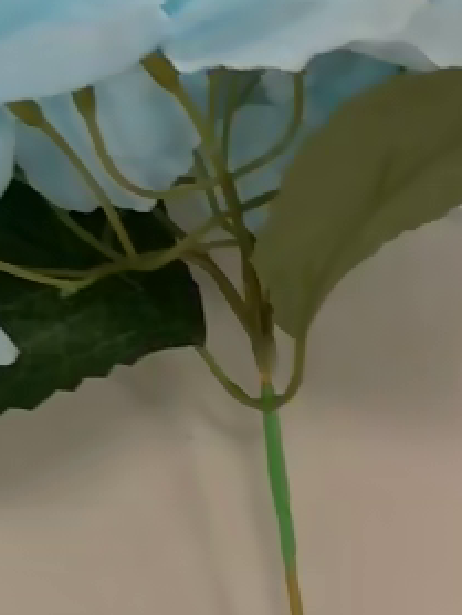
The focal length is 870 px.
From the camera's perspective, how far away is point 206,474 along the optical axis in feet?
0.686

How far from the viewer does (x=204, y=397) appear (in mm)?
210

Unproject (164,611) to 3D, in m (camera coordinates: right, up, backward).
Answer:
(-0.016, -0.072, -0.204)

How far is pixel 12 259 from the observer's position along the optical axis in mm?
166

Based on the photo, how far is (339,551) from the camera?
219 millimetres

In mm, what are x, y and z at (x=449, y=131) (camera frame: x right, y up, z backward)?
(37, 30, -145)

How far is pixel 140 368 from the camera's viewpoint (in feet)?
0.675

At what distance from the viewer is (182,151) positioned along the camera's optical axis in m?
0.148

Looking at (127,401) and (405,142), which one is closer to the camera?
(405,142)

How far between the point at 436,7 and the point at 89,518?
134mm

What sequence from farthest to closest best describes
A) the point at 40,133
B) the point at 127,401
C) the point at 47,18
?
1. the point at 127,401
2. the point at 40,133
3. the point at 47,18

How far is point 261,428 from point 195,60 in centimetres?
11.8

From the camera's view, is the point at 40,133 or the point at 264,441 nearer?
the point at 40,133

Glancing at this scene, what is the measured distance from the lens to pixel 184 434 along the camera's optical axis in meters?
0.208

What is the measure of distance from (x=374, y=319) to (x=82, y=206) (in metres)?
0.093

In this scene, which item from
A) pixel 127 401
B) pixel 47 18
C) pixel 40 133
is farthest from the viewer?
pixel 127 401

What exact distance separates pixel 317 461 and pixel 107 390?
5.6cm

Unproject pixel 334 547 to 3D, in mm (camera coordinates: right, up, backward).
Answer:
(27, -62, -219)

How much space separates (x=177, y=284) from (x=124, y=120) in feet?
0.155

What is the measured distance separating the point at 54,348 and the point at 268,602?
0.094 metres

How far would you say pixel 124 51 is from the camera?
0.116 metres

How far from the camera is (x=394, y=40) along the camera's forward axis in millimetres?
120
